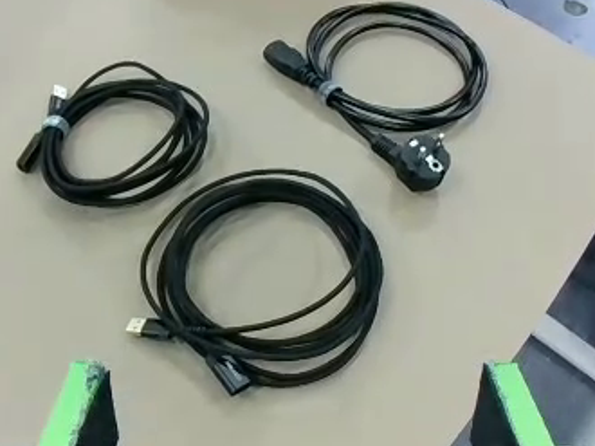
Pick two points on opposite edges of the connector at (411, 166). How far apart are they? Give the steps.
Physical size ≈ 3.7 cm
Edges: (410, 140), (412, 191)
Size in the image = √((412 - 410)² + (191 - 140)²) = 51 px
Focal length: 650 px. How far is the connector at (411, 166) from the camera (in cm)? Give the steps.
Depth = focal length · physical size / size in the image = 650 · 3.7 / 51 = 47.2 cm
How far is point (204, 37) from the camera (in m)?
0.576
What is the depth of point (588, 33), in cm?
183.2
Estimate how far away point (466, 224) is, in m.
0.468
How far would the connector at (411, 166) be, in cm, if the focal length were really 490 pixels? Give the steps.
Depth = focal length · physical size / size in the image = 490 · 3.7 / 51 = 35.5 cm
